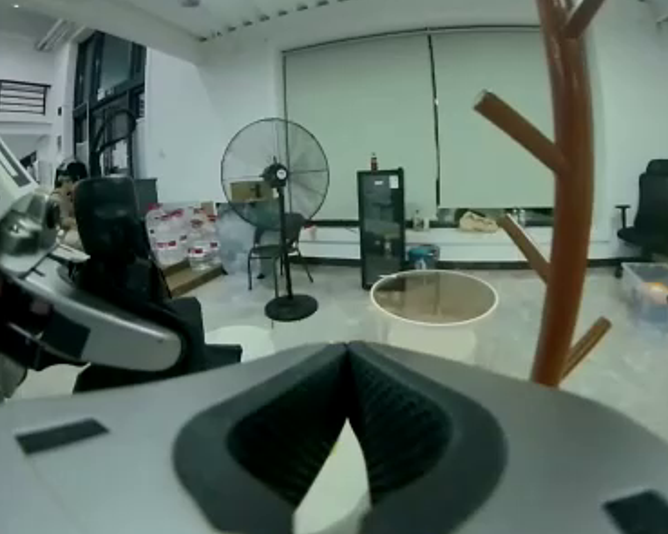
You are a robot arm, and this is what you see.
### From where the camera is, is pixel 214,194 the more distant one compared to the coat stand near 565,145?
yes

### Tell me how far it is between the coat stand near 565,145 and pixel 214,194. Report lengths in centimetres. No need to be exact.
about 390 centimetres

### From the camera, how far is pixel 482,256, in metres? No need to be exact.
about 2.60 metres

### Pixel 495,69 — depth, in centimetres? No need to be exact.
about 212 centimetres

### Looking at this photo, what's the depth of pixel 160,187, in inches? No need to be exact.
about 149 inches

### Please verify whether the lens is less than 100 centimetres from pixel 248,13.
no

